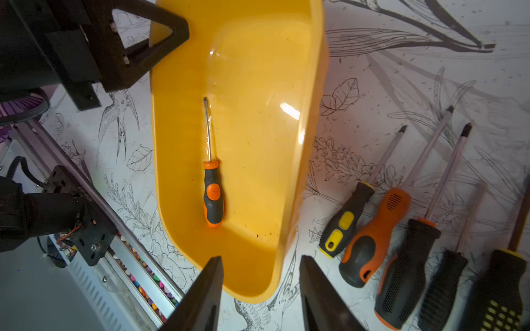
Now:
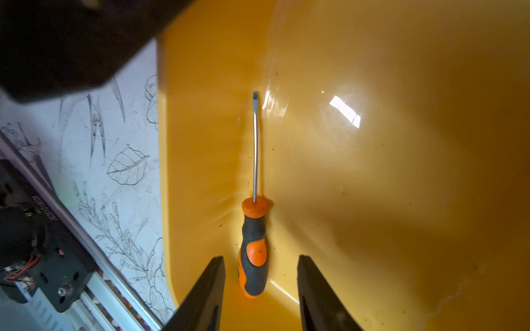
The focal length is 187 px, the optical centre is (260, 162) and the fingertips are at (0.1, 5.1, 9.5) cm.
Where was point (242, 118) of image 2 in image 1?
[200, 113]
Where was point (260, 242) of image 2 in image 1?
[214, 185]
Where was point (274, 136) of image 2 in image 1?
[218, 121]
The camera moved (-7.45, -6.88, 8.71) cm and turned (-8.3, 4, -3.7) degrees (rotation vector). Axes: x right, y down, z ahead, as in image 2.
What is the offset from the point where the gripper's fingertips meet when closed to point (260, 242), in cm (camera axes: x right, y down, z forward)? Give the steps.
Same point in image 1: (214, 185)
Lens distortion: small
Without the rotation = (214, 185) rotated by (8.3, -4, 3.7) degrees = (200, 155)
Disparity in y = 155 - 242 = -87 px
Pixels from centre = 155 - 162 = -7 px
Depth = (focal length · move down - pixels from centre · move ahead) / disparity = (187 · (-6.88) - (-7) · 8.71) / (-87) = (-1286.56 - (-60.97)) / (-87) = -1225.59 / (-87) = 14.1 cm
Right of the camera ≈ 0.0 cm
Down from the camera ≈ 5.6 cm
From the fingertips = (right, down, depth) - fingertips = (0.0, 5.6, 14.1) - (0.1, 5.1, 9.5) = (-0.1, 0.5, 4.6) cm
Between the fingers? no
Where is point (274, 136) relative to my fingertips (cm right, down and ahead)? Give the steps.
Same point in image 1: (218, 121)
Lens distortion: small
Without the rotation = (218, 121) rotated by (8.3, -4, 3.7) degrees = (206, 87)
Disparity in x = 206 - 274 = -68 px
Pixels from centre = 206 - 260 = -54 px
Depth = (focal length · move right - pixels from centre · move ahead) / disparity = (187 · (-7.45) - (-54) · 8.71) / (-68) = (-1393.15 - (-470.34)) / (-68) = -922.81 / (-68) = 13.6 cm
Right of the camera ≈ 1.0 cm
Down from the camera ≈ -1.7 cm
From the fingertips = (right, down, depth) - fingertips = (1.0, -1.7, 13.6) - (0.1, 5.1, 9.5) = (0.9, -6.8, 4.1) cm
Between the fingers? no
